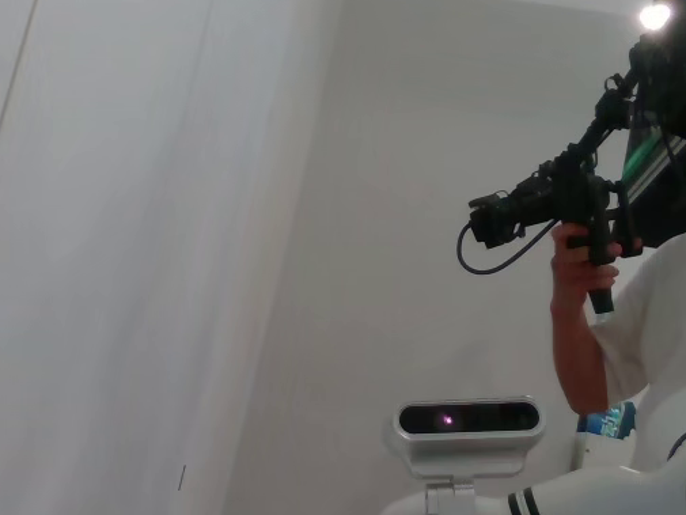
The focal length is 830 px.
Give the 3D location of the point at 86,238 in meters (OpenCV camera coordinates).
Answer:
(-0.264, -0.020, 0.844)

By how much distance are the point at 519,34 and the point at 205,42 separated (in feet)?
2.789

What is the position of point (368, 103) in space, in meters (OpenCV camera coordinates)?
(0.050, -0.301, 1.642)

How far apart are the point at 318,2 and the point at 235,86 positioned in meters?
0.397

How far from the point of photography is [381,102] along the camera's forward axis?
1645mm

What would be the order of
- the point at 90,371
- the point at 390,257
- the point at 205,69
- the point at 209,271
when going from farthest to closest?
the point at 390,257, the point at 209,271, the point at 205,69, the point at 90,371

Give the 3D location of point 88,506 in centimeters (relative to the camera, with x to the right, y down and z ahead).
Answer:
(-31.0, 30.4, 99.4)

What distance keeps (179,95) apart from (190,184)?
0.134 m

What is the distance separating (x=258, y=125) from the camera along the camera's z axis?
4.321 feet

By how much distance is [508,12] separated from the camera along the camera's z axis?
168.8cm

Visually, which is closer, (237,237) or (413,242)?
(237,237)

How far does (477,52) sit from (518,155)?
0.222 metres

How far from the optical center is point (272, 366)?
62.28 inches

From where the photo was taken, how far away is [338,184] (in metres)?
1.621

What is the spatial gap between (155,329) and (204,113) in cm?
29.0

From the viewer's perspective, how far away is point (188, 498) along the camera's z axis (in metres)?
1.371

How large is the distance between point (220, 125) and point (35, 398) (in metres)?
0.482

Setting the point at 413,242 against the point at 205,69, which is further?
the point at 413,242

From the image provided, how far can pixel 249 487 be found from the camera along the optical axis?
5.144 ft

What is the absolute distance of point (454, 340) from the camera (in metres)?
1.608

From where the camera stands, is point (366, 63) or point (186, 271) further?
point (366, 63)

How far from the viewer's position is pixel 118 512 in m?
1.094

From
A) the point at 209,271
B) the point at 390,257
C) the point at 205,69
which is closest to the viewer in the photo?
the point at 205,69
